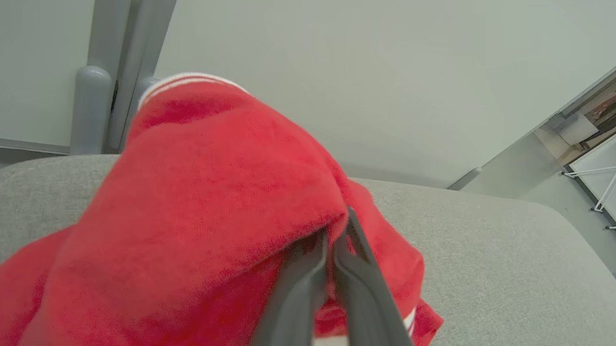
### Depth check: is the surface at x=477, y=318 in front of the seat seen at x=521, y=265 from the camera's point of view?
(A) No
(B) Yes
(B) Yes

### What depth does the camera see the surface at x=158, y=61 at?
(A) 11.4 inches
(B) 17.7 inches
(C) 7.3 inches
(B) 17.7 inches

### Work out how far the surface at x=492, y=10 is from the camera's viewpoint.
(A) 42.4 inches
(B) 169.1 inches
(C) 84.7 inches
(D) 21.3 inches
(D) 21.3 inches

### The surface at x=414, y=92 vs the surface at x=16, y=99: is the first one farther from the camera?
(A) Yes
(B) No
(A) Yes

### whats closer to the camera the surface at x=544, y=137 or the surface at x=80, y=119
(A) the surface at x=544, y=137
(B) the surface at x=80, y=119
(B) the surface at x=80, y=119

